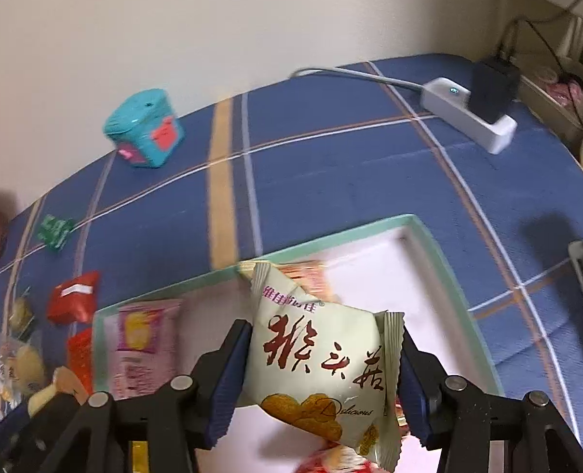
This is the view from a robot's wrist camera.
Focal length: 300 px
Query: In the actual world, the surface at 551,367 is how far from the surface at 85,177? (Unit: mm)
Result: 660
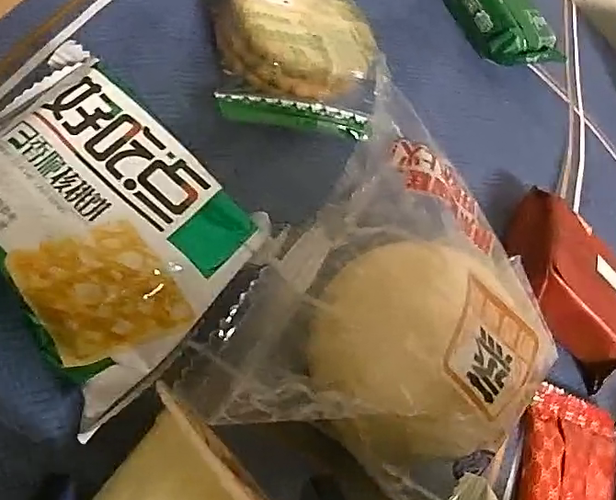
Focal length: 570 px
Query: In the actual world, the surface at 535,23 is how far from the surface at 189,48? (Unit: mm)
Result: 180
